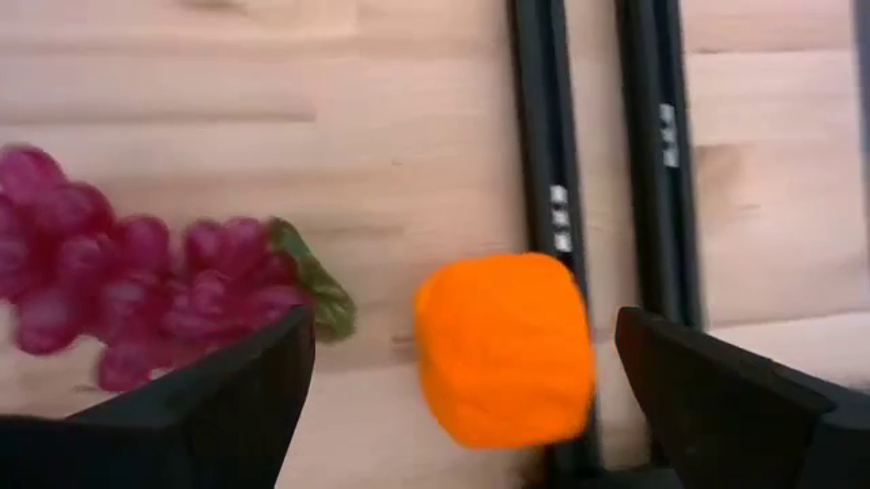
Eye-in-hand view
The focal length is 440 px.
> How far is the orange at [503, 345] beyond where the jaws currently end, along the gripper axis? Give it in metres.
0.046
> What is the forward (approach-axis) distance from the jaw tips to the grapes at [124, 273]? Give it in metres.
0.047
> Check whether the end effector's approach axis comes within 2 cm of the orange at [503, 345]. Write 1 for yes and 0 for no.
0
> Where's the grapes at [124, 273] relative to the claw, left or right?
left
